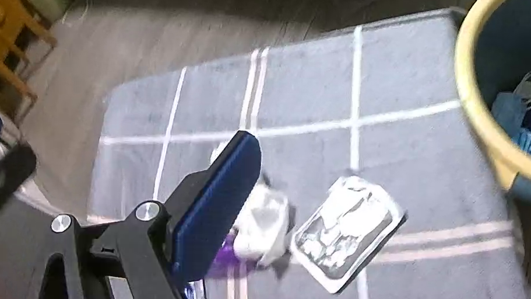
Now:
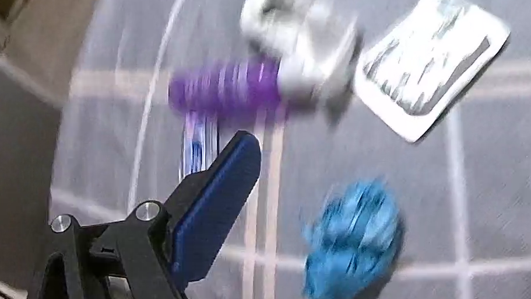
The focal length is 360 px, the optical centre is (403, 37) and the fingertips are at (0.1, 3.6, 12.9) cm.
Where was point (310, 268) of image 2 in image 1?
out of view
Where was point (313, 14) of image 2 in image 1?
[254, 200]
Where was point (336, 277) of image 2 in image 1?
out of view
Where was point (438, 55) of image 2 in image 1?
[348, 231]
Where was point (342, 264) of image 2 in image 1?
out of view
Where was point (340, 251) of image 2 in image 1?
out of view
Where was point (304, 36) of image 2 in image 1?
[251, 214]
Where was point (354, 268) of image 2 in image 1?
out of view
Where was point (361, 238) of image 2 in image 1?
out of view
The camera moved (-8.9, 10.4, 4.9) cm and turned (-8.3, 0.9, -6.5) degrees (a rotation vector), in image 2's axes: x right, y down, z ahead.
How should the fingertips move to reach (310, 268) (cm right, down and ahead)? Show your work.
Match in image 1: out of view, so can't triangulate
Estimated depth ≈ 15.4 cm
Right of the camera ≈ -4.8 cm
Down from the camera ≈ 12.0 cm
From the fingertips = (right, down, depth) − fingertips = (-4.8, 12.0, 15.4) − (0.1, 3.6, 12.9) = (-4.9, 8.4, 2.5) cm
Would closing now pinch that exact spot? no
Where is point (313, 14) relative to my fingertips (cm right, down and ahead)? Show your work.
Match in image 1: (254, 200)
Lens distortion: too large to triangulate
Estimated depth ≈ 24.6 cm
Right of the camera ≈ -6.3 cm
Down from the camera ≈ -1.6 cm
From the fingertips = (right, down, depth) − fingertips = (-6.3, -1.6, 24.6) − (0.1, 3.6, 12.9) = (-6.4, -5.2, 11.7) cm
Would closing now pinch that exact spot? no
